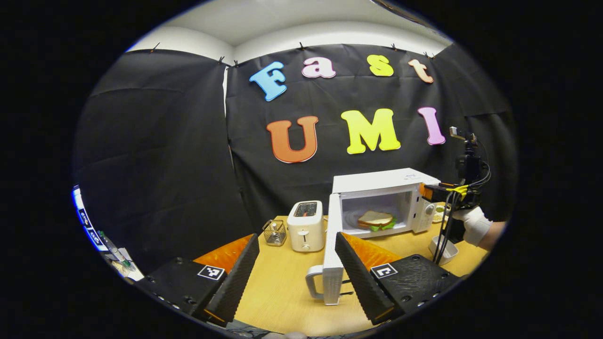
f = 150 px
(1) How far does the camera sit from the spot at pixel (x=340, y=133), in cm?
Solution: About 80.0 cm
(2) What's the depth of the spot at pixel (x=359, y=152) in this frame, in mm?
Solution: About 793 mm
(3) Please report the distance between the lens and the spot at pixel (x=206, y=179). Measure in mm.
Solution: About 694 mm
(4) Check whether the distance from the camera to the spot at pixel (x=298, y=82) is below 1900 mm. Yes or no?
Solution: Yes
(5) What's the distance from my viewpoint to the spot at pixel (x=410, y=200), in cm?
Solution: About 42.2 cm
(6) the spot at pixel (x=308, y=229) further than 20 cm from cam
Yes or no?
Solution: Yes
